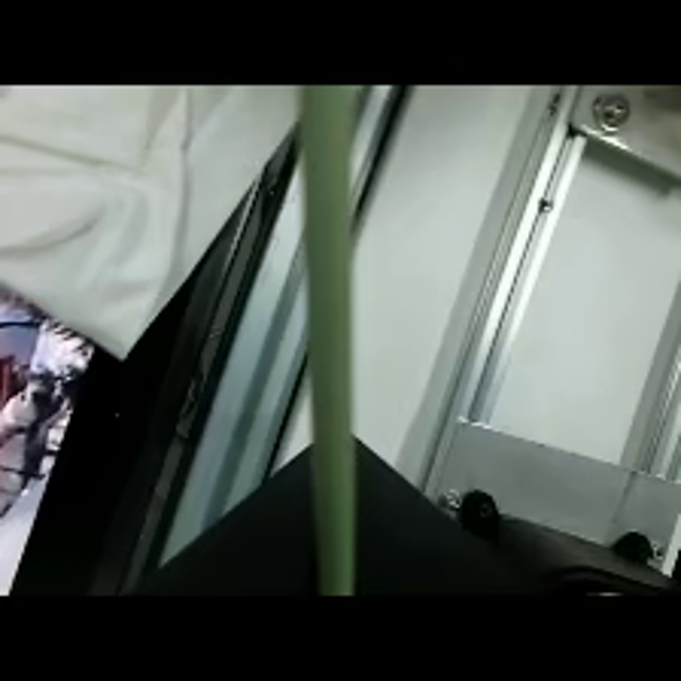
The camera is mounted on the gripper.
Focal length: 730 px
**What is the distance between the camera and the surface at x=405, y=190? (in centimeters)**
About 36.7 cm.

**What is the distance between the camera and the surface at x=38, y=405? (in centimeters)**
About 33.0 cm.

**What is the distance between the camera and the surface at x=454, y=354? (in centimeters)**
About 38.1 cm.

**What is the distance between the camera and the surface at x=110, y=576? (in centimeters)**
About 34.8 cm.

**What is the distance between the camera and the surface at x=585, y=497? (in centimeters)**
About 39.0 cm.

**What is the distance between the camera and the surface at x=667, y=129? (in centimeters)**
About 37.5 cm.

